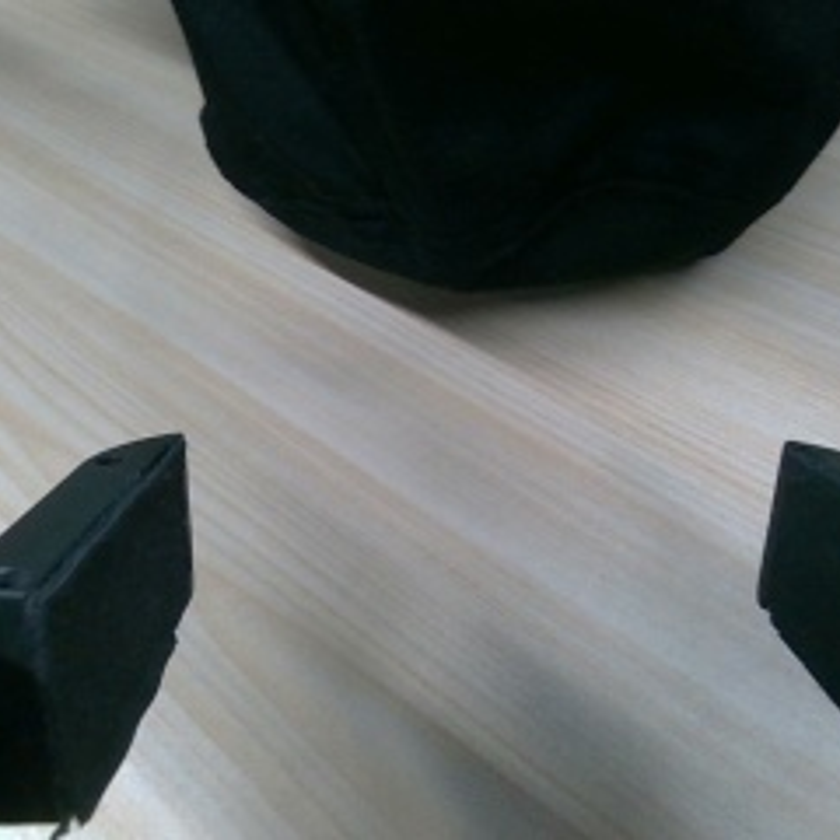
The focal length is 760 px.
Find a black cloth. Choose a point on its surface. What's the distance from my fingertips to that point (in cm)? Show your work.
Where the fingertips would meet: pixel (460, 478), depth ≈ 11.2 cm
Black cloth: pixel (498, 145), depth ≈ 14.1 cm
Ahead = object depth − fingertip depth = 14.1 − 11.2 = 2.9 cm
Right of the fingertips ≈ 0.9 cm
Down from the fingertips ≈ -6.0 cm
Total distance = √(ahead² + right² + down²) = √(2.9² + 0.9² + (-6.0)²) = 6.7 cm
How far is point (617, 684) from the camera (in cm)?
13.5
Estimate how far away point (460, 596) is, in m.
0.146
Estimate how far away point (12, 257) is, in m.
0.208
